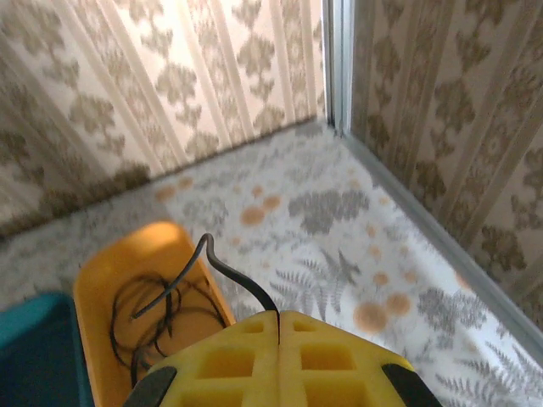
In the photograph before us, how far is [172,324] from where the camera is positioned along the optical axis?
0.445 m

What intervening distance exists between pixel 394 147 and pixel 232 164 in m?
0.296

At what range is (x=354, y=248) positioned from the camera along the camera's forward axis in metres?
0.481

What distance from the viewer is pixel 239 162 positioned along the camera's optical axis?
0.632 meters

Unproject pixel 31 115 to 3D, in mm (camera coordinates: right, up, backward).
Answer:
(-361, 130, -487)

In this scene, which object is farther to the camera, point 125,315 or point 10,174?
point 10,174

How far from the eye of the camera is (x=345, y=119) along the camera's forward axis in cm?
68.6

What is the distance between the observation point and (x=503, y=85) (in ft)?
1.086

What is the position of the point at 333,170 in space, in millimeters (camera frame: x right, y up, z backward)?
(105, 57, -582)

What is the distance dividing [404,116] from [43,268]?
0.631 meters

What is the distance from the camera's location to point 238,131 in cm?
65.0

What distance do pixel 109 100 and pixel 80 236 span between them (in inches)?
9.49

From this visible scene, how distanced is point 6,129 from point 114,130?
5.79 inches

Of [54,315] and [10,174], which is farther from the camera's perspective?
[10,174]

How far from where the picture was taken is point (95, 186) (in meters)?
0.610

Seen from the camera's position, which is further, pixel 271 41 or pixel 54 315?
pixel 271 41

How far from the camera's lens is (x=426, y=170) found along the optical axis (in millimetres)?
512

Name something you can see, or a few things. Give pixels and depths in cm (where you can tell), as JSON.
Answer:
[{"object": "thin black cable", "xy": [229, 271]}, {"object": "metal post", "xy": [339, 59], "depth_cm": 58.6}, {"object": "orange tray", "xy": [110, 271], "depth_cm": 48.1}]
